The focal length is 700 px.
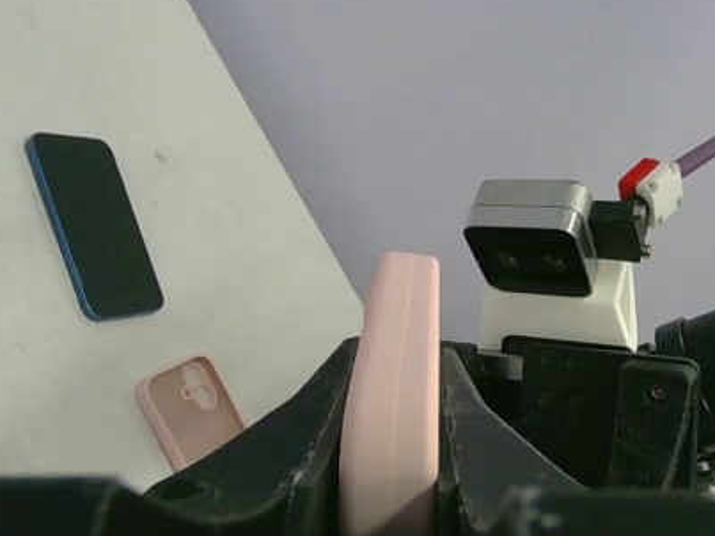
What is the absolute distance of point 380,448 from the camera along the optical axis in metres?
0.093

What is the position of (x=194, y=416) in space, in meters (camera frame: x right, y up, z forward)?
(-0.123, -0.112, 0.539)

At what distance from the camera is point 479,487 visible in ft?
0.244

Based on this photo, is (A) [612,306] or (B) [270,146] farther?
(B) [270,146]

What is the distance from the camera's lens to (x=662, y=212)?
23.7 cm

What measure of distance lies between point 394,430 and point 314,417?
12mm

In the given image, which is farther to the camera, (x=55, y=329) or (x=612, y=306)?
(x=55, y=329)

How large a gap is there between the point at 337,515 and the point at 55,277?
0.457 metres

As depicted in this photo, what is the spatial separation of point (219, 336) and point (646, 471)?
44.6 centimetres

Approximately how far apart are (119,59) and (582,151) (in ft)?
1.553

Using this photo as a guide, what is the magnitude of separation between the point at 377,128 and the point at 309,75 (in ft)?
0.320

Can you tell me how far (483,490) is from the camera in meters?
0.073

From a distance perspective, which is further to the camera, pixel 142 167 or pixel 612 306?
pixel 142 167

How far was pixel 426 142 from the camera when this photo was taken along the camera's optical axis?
2.598 feet

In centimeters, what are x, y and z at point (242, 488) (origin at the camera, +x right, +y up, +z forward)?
(-1.2, -2.4, 7.6)

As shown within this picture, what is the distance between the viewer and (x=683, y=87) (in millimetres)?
698

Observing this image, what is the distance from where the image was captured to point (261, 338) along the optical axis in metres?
0.648

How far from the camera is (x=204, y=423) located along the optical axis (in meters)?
0.545

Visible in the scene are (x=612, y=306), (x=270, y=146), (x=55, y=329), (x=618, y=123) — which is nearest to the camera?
(x=612, y=306)

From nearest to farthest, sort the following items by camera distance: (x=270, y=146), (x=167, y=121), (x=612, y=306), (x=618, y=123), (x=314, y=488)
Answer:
1. (x=314, y=488)
2. (x=612, y=306)
3. (x=167, y=121)
4. (x=618, y=123)
5. (x=270, y=146)

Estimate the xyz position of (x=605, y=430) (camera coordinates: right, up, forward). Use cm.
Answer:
(8.3, -5.4, 22.4)

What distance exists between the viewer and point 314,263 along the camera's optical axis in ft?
2.542

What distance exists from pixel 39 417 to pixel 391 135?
490 millimetres
